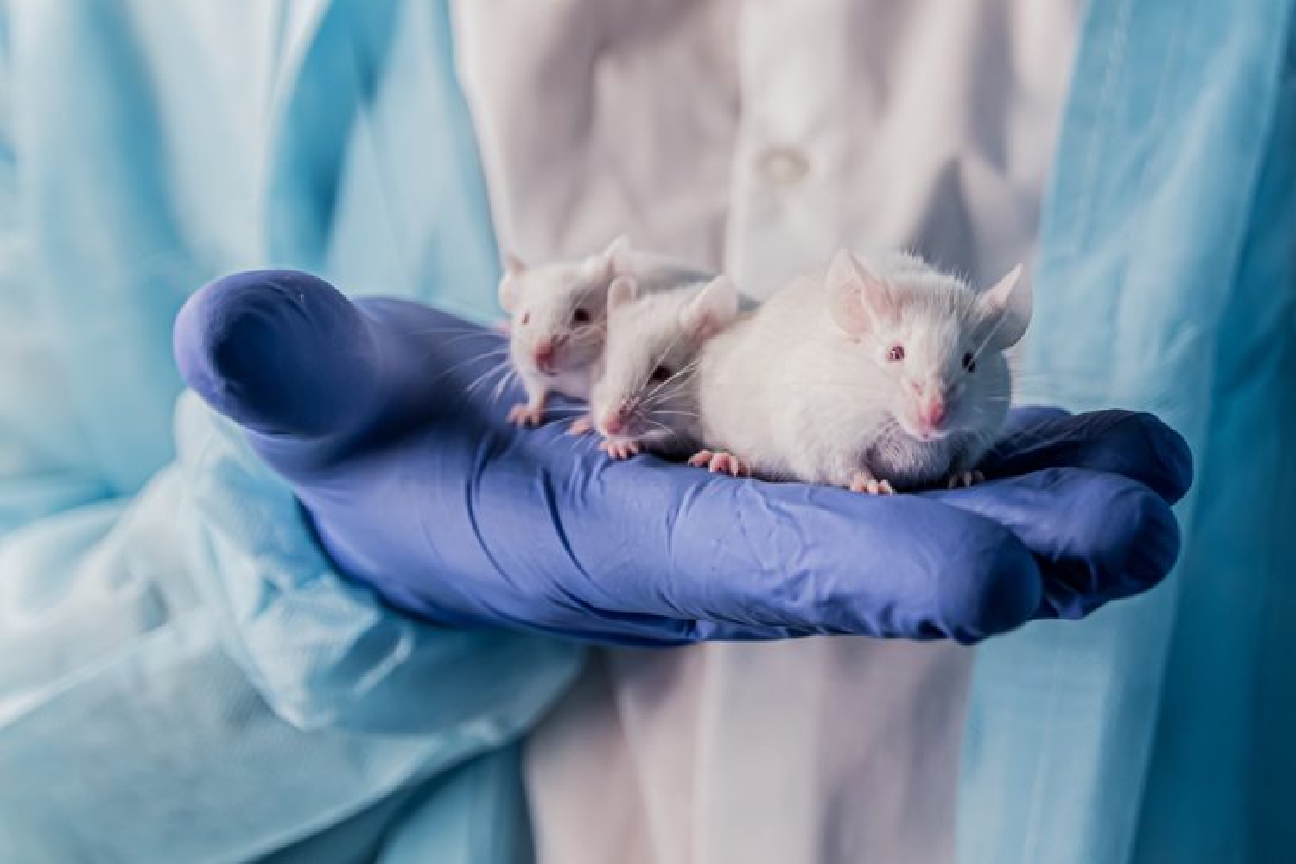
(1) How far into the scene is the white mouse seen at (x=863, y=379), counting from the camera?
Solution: Around 0.349 m
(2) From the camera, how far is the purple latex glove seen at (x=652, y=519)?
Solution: Around 0.381 m
